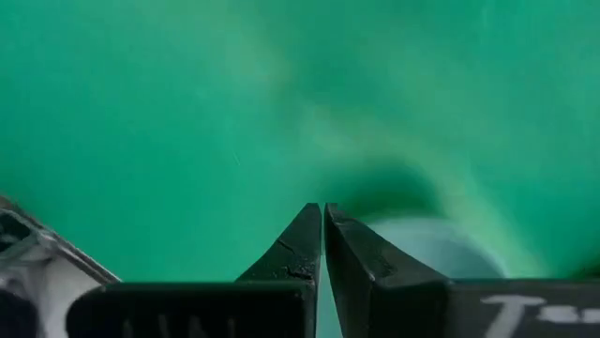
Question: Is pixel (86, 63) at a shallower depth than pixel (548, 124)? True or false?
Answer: False

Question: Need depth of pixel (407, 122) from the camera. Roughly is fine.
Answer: Approx. 25 centimeters

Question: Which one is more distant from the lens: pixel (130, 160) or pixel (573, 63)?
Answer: Pixel (130, 160)

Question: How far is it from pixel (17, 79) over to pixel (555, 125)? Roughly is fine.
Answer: Approx. 48 centimeters

